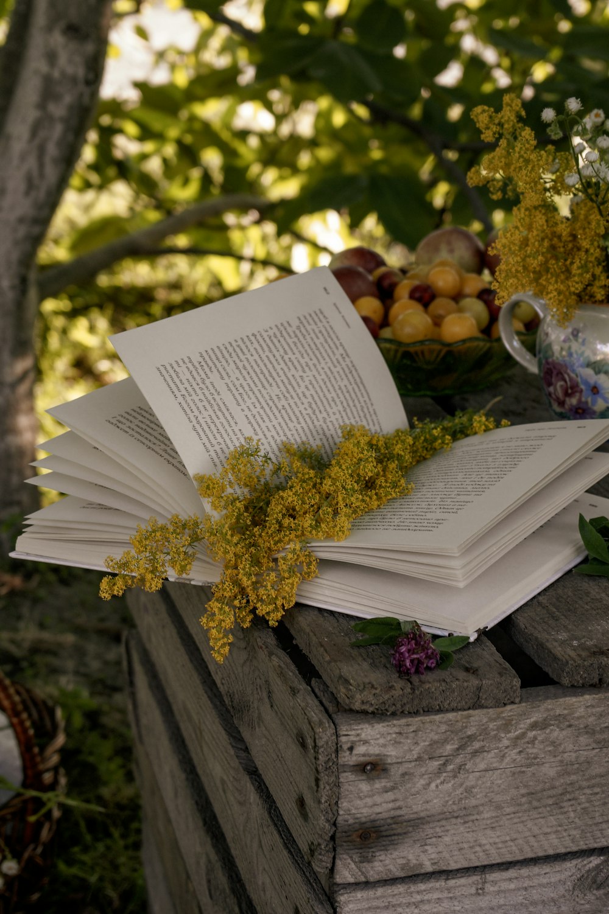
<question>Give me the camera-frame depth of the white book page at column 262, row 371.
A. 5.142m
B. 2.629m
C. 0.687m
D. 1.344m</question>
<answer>C</answer>
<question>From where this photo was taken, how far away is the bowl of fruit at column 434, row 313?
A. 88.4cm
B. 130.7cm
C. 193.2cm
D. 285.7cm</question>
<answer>A</answer>
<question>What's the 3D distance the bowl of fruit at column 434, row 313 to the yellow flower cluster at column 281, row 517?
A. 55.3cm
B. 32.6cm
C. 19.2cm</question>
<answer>B</answer>
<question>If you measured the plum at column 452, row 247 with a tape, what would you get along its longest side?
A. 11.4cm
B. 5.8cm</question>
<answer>B</answer>
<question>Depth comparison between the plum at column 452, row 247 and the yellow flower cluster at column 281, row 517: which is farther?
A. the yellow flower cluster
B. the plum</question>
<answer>B</answer>
